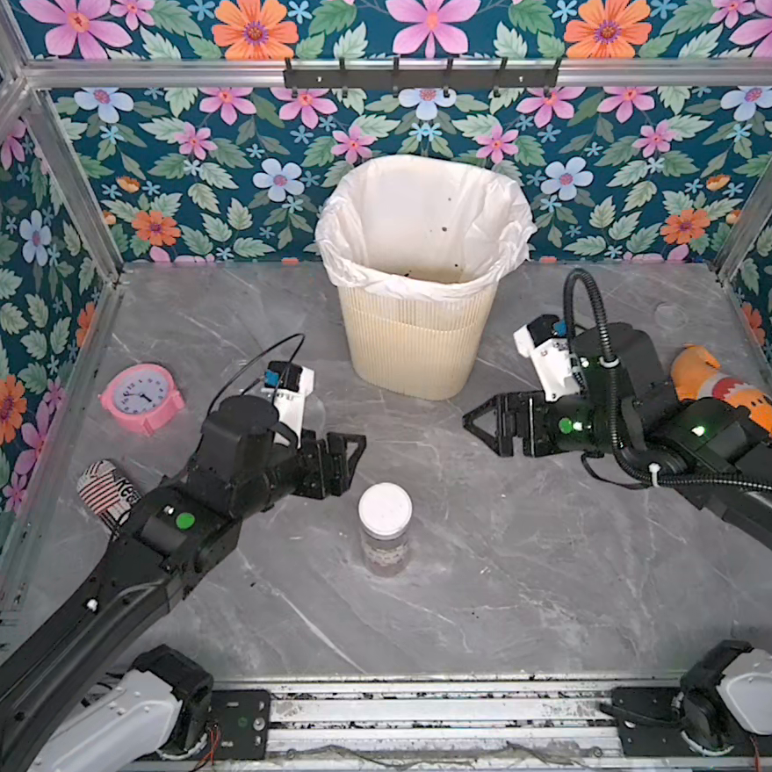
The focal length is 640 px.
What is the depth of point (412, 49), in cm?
93.6
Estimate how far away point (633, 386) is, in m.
0.560
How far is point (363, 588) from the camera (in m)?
0.860
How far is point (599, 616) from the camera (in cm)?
83.2
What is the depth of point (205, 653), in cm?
80.8
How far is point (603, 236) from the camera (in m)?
1.221
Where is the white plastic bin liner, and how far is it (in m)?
(421, 227), 0.993 m
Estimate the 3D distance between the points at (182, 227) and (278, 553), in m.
0.626
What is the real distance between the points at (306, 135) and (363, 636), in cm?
75.0
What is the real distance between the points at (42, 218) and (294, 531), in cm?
65.0
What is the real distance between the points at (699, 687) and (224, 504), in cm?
51.8
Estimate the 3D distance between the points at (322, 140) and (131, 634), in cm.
78.3
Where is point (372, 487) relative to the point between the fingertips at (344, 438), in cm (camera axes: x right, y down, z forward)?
3.4, 5.7, -0.7
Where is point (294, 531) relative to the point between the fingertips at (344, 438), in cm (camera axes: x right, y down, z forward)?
-7.9, 15.4, 12.7
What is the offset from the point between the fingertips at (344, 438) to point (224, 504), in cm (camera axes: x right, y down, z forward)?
-9.6, 2.4, -19.8
